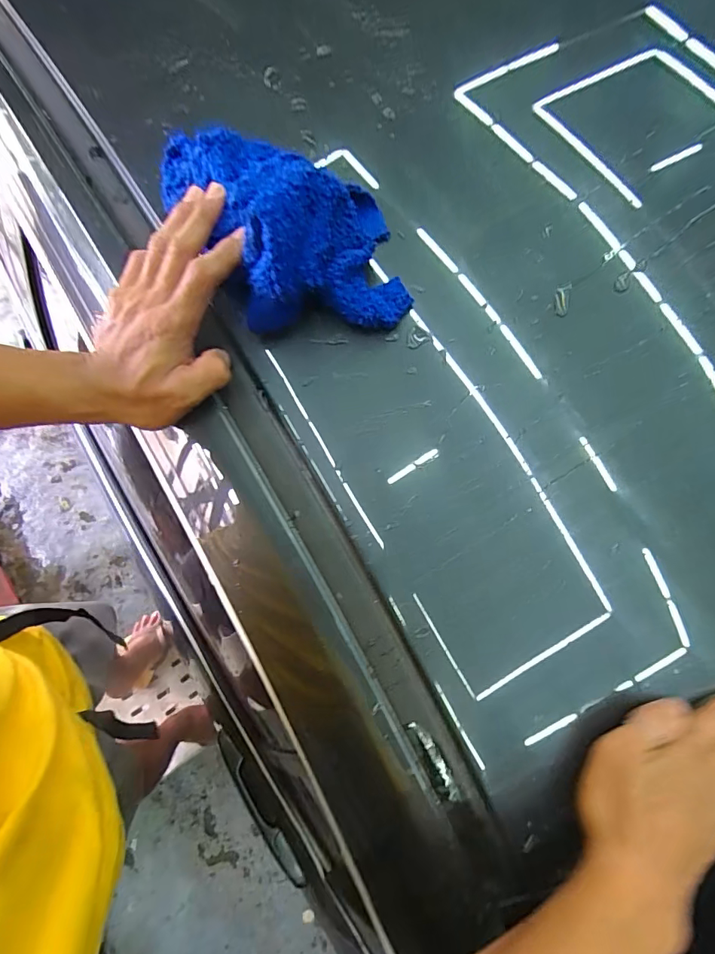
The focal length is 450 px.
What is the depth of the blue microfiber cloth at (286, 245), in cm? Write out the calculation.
Edge pixels: (217, 127), (360, 329)
Physical size ~ 18.5 cm
Size in pixels = sqrt((360 - 217)**2 + (329 - 127)**2) = 247 px
Depth = focal length * physical size / size in pixels = 450 * 18.5 / 247 = 33.7 cm
